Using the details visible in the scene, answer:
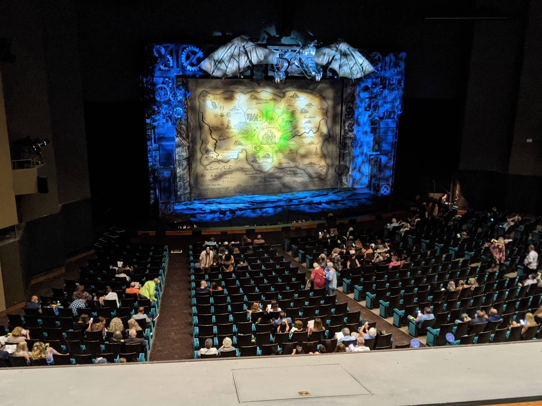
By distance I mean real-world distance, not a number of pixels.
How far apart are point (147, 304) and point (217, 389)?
8.88 metres

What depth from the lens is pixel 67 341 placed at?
779 centimetres

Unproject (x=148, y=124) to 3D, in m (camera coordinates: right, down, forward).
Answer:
(-4.48, -2.89, 17.82)

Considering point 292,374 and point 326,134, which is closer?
point 292,374

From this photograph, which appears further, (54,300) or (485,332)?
(54,300)

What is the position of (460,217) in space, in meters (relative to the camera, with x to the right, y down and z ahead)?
(7.59, 0.58, 19.37)

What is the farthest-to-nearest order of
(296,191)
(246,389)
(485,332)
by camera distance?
1. (296,191)
2. (485,332)
3. (246,389)

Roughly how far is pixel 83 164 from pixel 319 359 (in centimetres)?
1678

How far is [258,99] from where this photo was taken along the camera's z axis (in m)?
20.0

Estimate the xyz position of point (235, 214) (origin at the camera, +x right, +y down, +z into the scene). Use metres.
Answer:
(-1.34, 0.43, 18.47)

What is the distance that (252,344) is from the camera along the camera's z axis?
7912 millimetres

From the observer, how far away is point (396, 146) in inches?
856

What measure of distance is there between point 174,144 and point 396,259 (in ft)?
31.4

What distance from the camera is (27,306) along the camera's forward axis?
9.27 m

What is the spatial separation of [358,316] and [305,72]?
12.6 meters

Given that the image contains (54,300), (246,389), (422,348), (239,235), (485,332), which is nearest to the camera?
(246,389)

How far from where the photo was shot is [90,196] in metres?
17.3

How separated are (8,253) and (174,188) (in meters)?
7.26

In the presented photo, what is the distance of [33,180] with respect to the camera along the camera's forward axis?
1252 centimetres

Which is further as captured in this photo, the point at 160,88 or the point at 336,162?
the point at 336,162

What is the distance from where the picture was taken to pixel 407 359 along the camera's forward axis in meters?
1.75

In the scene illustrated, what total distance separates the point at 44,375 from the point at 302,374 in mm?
846

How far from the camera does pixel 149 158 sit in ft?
59.2
